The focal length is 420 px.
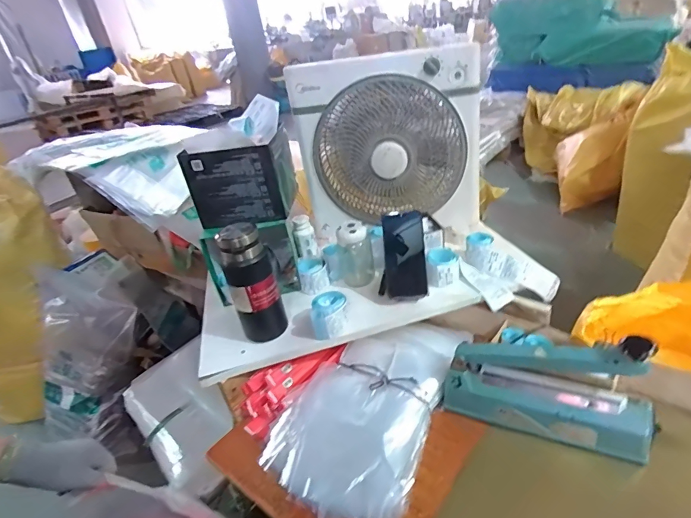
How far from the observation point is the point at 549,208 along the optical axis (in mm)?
2270

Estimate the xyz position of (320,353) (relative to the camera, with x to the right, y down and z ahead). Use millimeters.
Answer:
(-45, 180, 803)

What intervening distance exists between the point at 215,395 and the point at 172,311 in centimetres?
54.2

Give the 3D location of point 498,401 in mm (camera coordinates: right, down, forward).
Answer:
(248, 230, 658)

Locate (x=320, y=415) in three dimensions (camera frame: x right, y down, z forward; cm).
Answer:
(-3.9, 26.0, 69.6)

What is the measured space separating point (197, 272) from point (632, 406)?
1.30 metres

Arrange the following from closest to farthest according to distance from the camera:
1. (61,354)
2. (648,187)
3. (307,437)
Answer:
(307,437), (61,354), (648,187)

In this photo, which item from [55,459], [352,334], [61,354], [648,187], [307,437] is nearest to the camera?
[55,459]

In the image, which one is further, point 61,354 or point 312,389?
point 61,354

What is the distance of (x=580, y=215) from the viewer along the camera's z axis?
2200mm

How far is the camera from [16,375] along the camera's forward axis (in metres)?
1.42

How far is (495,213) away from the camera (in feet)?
7.63

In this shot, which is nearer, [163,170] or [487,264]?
[487,264]

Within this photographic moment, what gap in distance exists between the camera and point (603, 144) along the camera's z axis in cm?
203.3

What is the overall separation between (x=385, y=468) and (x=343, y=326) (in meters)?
0.26

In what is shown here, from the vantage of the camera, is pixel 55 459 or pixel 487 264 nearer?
pixel 55 459

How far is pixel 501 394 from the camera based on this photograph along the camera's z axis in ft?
2.16

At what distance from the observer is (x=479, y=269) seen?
0.85 meters

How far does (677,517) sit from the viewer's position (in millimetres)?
497

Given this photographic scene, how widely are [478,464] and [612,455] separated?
0.20 metres

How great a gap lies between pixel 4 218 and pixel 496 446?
1551mm

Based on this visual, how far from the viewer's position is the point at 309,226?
95.2 cm

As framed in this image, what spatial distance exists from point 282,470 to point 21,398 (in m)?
1.25
